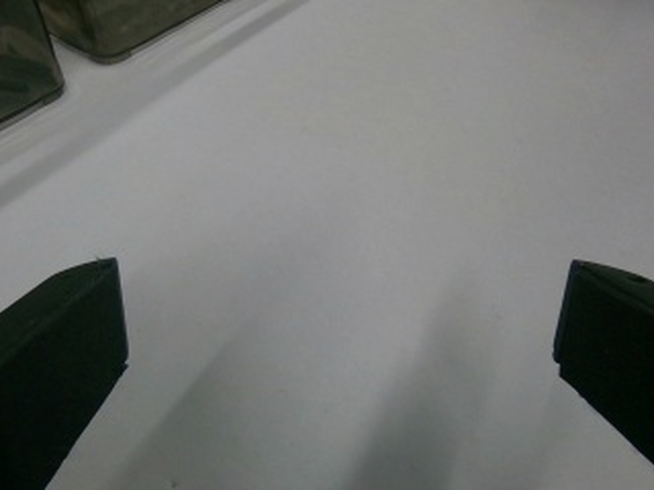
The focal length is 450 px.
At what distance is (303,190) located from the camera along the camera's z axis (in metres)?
0.162

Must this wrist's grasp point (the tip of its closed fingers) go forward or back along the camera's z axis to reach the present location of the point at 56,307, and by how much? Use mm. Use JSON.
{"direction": "back", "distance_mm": 48}

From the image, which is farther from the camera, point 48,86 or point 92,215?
point 48,86

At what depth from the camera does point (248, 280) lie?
13.7cm

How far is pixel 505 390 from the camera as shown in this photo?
0.129 metres

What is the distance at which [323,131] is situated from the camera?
0.604ft

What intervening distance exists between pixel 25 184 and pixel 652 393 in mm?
176

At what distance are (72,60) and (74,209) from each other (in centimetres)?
8.8

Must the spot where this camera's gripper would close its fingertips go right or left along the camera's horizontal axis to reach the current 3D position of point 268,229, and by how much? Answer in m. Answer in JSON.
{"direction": "left", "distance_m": 0.023}

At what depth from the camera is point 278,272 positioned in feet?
0.461

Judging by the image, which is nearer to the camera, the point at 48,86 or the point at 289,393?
the point at 289,393

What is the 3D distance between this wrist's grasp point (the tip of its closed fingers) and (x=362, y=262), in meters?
0.035

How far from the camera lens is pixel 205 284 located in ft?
0.439

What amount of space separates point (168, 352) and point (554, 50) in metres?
0.254

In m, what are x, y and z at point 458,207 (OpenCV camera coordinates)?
(0.049, -0.014, 0.169)

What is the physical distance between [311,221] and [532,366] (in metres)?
0.082

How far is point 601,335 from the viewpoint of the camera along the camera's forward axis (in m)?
0.076

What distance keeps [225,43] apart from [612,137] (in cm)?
18.5

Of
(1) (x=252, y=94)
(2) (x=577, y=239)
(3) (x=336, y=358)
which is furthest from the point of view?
(1) (x=252, y=94)

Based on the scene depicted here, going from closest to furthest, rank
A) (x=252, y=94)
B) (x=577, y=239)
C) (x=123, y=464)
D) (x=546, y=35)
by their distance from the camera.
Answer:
(x=123, y=464), (x=577, y=239), (x=252, y=94), (x=546, y=35)

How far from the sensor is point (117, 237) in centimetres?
13.9

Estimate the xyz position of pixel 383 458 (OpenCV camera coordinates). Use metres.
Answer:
(0.014, 0.054, 0.113)

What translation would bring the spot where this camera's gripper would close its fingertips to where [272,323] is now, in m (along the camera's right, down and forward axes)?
(-0.019, 0.016, 0.016)

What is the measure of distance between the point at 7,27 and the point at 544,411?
0.684 ft

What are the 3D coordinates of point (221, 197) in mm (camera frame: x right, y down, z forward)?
(-38, -17, 155)

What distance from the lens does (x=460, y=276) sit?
0.493ft
